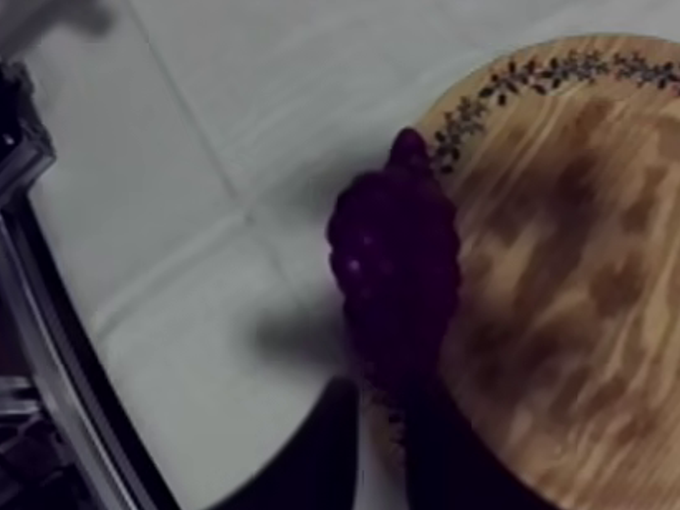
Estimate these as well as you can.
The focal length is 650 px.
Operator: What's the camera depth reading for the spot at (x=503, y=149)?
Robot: 13.3 inches
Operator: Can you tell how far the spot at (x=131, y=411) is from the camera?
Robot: 14.4 inches
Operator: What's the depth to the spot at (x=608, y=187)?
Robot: 12.8 inches
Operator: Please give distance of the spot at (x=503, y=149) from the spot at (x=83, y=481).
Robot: 12.9 inches
